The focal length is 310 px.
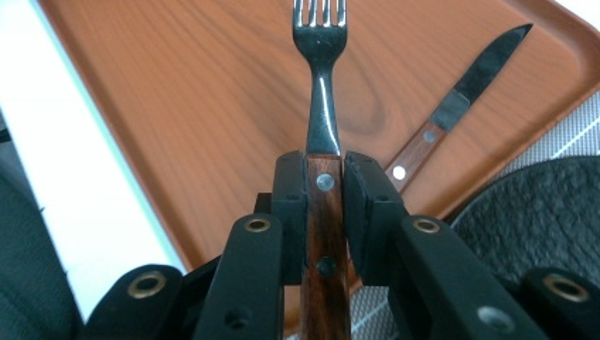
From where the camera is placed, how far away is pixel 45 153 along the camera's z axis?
16.5cm

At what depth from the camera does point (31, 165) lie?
0.163m

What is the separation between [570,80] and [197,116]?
0.219 metres

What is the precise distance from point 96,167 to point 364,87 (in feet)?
0.506

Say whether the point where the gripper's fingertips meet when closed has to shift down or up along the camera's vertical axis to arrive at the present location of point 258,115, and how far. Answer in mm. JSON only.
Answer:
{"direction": "up", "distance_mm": 37}

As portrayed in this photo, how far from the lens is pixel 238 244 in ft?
0.209

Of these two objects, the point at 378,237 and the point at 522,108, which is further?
the point at 522,108

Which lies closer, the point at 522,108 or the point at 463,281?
the point at 463,281

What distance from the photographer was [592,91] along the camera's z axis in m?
0.166

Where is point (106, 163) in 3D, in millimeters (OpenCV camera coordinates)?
(-102, -3, 163)

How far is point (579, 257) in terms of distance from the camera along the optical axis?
5.21 inches

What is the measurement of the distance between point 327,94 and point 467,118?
0.107m

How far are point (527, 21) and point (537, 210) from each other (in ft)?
0.454

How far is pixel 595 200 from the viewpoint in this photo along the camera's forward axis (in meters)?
0.137

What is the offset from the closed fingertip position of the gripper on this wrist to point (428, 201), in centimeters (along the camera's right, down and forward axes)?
(5.5, 0.9, 4.0)

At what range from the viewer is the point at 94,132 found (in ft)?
0.558

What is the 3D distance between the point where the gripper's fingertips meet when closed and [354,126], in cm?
6.8

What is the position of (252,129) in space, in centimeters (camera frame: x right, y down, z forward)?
(-2.6, -2.2, 16.9)

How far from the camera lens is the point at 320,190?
0.313 ft

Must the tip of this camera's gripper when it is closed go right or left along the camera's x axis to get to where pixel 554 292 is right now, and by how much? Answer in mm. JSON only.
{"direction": "right", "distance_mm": 37}

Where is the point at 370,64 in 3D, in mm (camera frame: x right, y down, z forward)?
(43, -64, 188)

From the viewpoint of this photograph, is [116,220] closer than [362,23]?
Yes

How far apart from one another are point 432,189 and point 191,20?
0.181 meters

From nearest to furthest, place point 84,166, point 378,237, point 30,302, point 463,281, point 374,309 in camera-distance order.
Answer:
point 463,281 < point 378,237 < point 374,309 < point 84,166 < point 30,302

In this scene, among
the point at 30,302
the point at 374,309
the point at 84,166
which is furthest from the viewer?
the point at 30,302

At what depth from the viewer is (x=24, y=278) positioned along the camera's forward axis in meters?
0.202

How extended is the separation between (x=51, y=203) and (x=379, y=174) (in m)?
0.164
